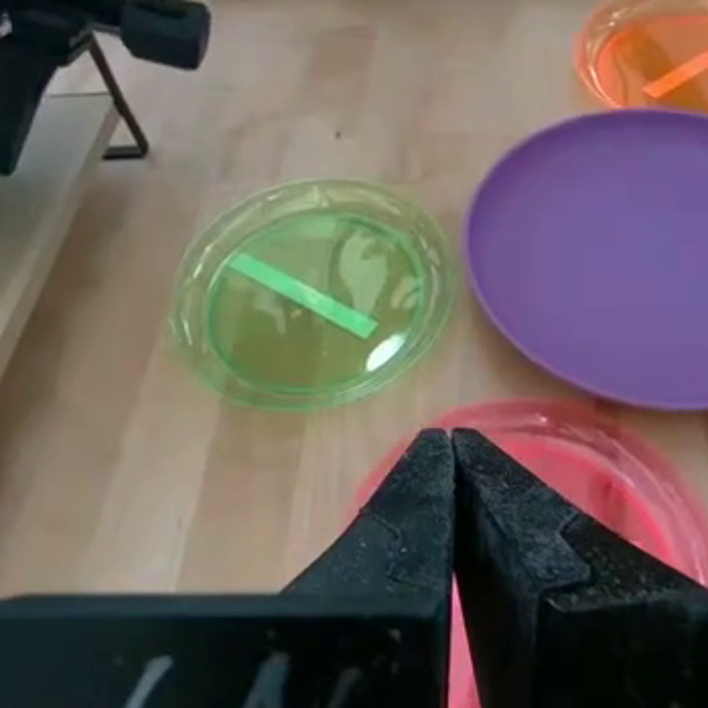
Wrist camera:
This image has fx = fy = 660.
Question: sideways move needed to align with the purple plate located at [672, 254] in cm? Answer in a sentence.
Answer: The TCP must translate sideways to align with the purple plate located at [672, 254], by 13.8 cm to the right.

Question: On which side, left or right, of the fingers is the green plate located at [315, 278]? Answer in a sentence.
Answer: Compared with the jaws, the green plate located at [315, 278] is off to the left.

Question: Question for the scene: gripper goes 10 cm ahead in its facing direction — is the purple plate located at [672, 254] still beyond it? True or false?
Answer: True.

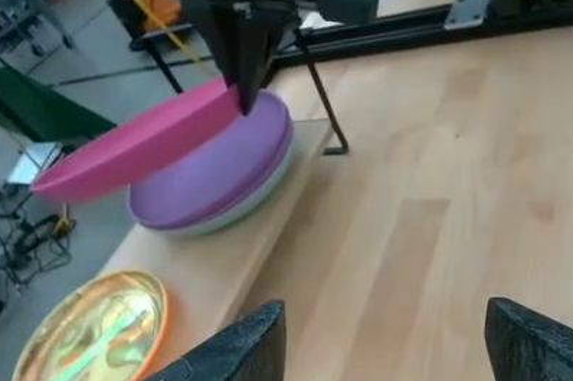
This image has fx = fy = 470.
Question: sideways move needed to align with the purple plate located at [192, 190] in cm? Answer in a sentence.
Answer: The TCP must translate sideways to align with the purple plate located at [192, 190], by 16.7 cm to the left.

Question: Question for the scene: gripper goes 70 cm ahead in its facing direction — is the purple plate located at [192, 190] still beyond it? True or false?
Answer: False.

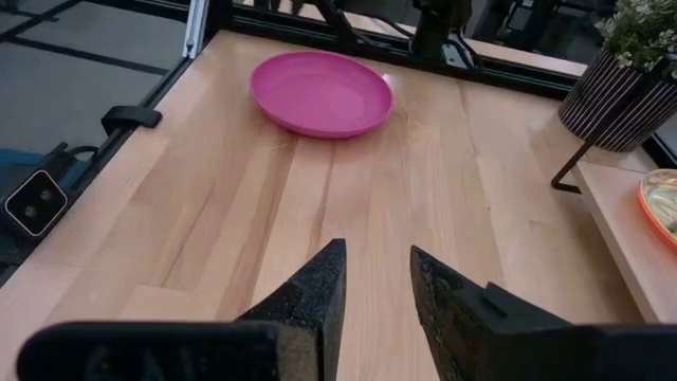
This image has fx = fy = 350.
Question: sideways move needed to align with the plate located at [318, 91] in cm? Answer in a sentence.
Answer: The TCP must translate sideways to align with the plate located at [318, 91], by 4.1 cm to the left.

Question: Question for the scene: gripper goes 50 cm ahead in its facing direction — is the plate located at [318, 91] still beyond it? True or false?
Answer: False.

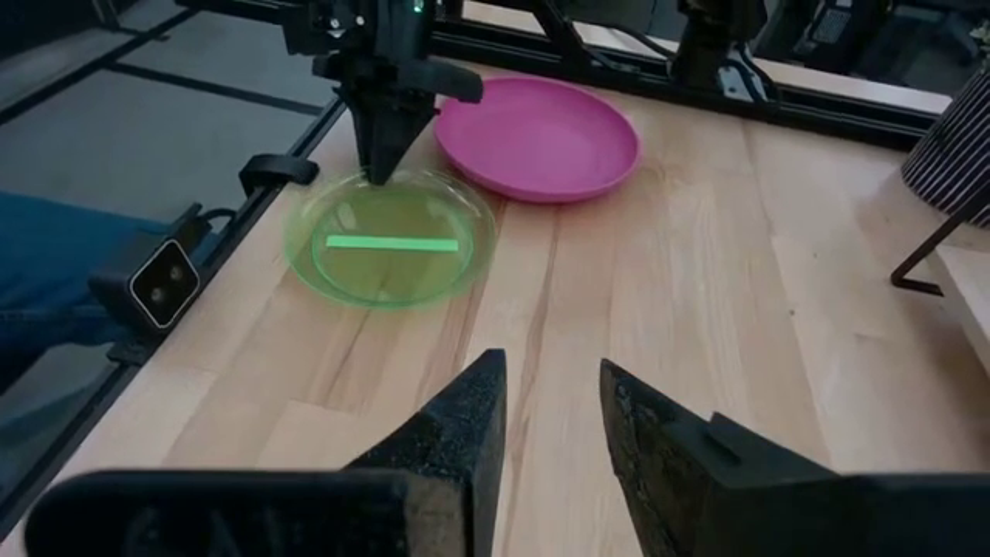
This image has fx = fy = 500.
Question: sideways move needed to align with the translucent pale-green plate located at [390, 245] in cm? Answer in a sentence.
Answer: The TCP must translate sideways to align with the translucent pale-green plate located at [390, 245], by 9.1 cm to the left.

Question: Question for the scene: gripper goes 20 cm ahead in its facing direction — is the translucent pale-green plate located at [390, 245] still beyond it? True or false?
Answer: True.

